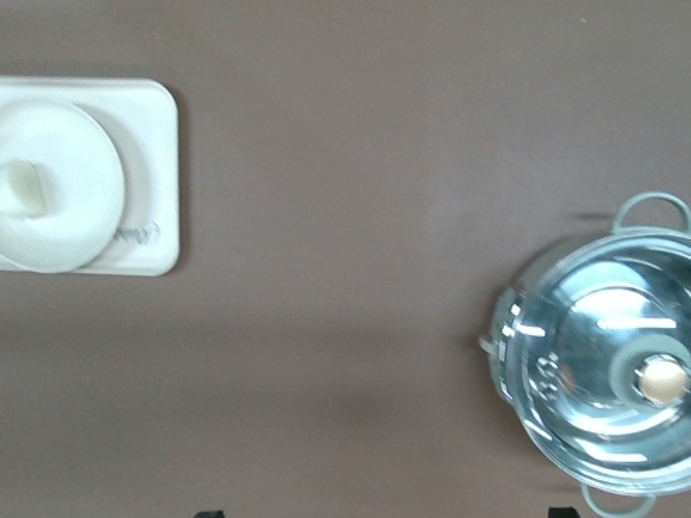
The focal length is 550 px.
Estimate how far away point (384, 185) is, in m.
0.61
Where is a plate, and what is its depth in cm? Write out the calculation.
Position in the image: (52, 234)
Opposite edges: (47, 100), (47, 272)
Size in the image = 272 - 100 = 172 px
True size ≈ 19.7 cm
Distance from the camera = focal length · true size / size in the image = 550 · 19.7 / 172 = 63.0 cm
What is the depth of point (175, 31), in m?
0.61
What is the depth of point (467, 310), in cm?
62.3
